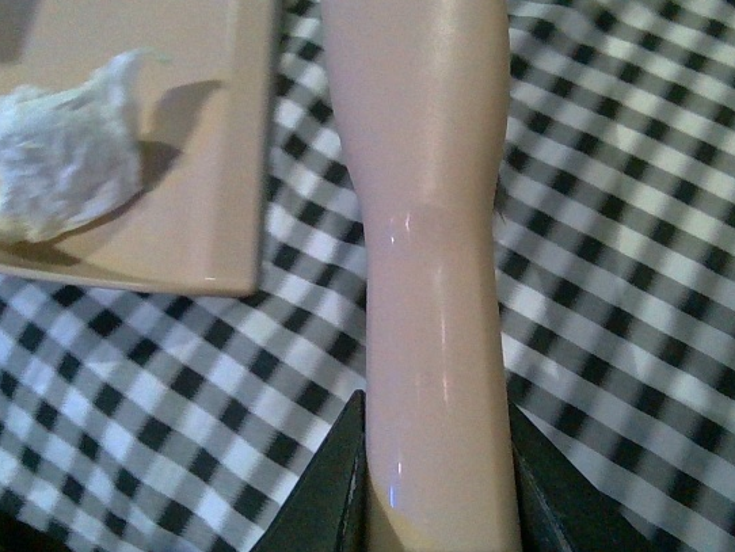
(1) How far from the camera would you say the point at (686, 166) is? [centimetres] Round it.
Solution: 22 centimeters.
(2) What's the as-the-crow-flies distance from the point at (686, 166) to the point at (96, 197)? [centimetres] Round it.
Solution: 25 centimeters.
(3) Compute the depth of the point at (290, 182) in camera coordinates. [centimetres] Round it.
Solution: 25 centimeters.
(4) What distance is the point at (210, 330) from the camera at? [centimetres] Round it.
Solution: 23 centimeters.
